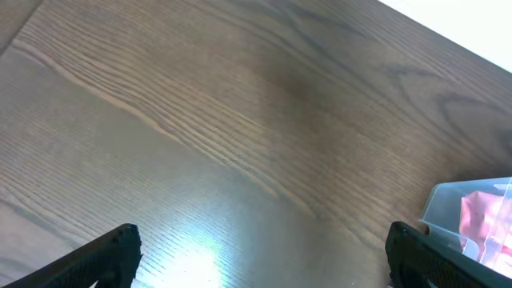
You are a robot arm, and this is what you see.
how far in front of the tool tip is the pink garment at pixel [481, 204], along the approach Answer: ~19.0 centimetres
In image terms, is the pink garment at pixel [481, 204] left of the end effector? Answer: no
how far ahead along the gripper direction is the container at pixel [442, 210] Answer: ~22.0 centimetres
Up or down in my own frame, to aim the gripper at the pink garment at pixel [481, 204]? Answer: down
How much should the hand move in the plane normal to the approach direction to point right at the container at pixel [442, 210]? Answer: 26.7 centimetres right / 17.6 centimetres down
